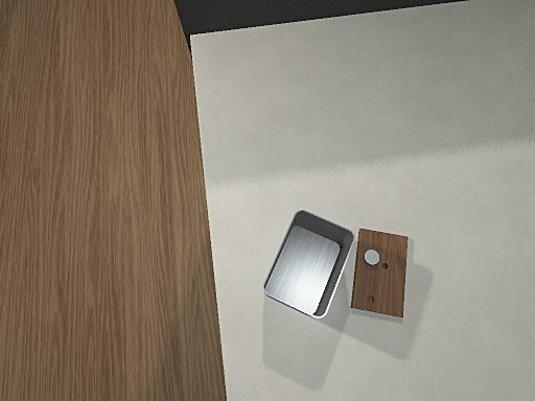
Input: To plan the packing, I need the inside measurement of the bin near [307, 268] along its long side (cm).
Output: 12
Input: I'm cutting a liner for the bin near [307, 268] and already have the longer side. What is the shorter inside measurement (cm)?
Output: 8
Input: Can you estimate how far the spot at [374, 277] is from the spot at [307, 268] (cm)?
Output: 10
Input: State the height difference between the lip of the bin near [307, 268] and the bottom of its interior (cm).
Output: 9
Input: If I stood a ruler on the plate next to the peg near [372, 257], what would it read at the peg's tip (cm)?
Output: 1
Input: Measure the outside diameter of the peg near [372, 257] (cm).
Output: 2
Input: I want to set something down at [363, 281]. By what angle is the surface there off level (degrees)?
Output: 0
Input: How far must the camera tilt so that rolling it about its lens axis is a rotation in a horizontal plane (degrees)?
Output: 18
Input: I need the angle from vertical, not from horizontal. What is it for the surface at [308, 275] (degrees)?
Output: 90
